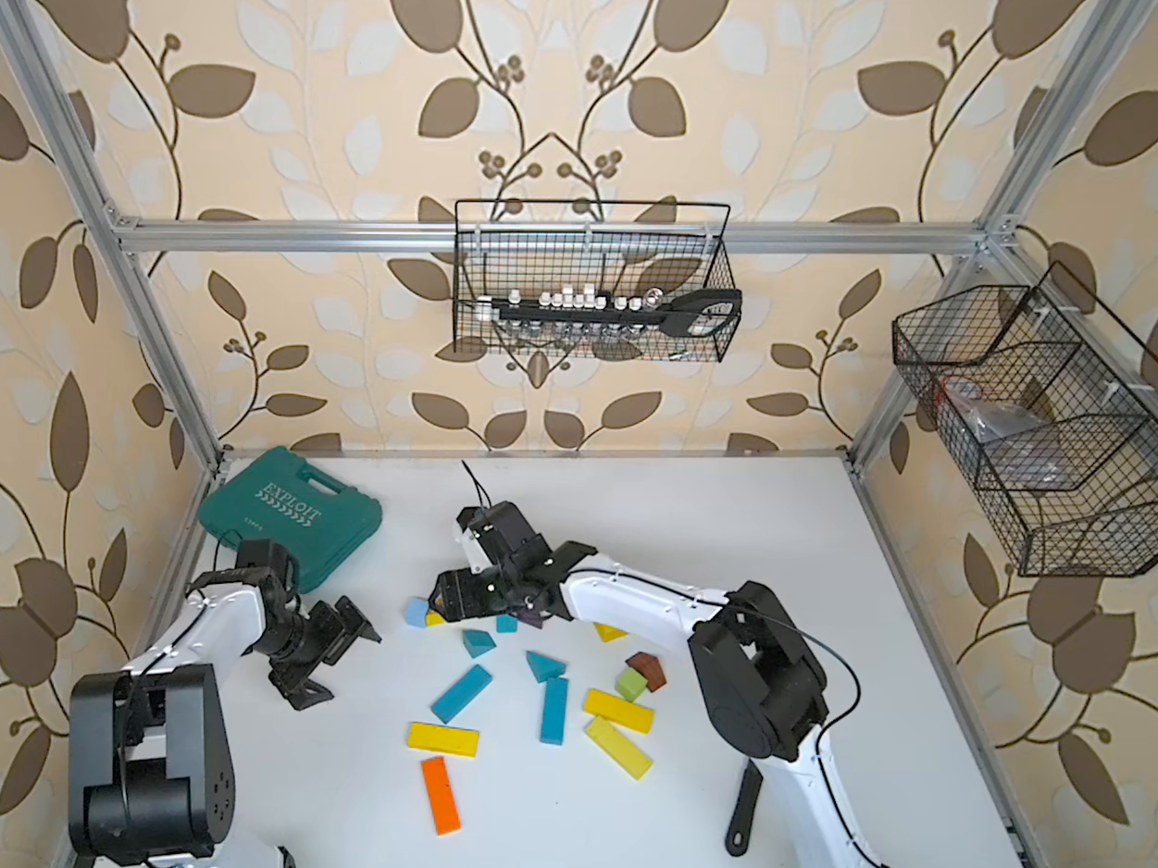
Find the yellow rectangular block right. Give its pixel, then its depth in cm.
(595, 702), 93.2 cm
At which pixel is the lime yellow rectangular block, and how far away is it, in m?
(629, 756), 0.887 m
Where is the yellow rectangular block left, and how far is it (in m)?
(440, 737), 0.903 m
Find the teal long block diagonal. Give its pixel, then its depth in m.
(467, 685), 0.949 m
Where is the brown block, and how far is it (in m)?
(647, 665), 0.944 m
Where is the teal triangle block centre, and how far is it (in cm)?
(541, 667), 96.2 cm
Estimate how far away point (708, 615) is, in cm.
58.8
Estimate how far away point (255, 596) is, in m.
0.654
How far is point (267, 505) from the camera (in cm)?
109.8
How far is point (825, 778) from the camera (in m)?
0.602
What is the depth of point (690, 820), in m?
0.833
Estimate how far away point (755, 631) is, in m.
0.612
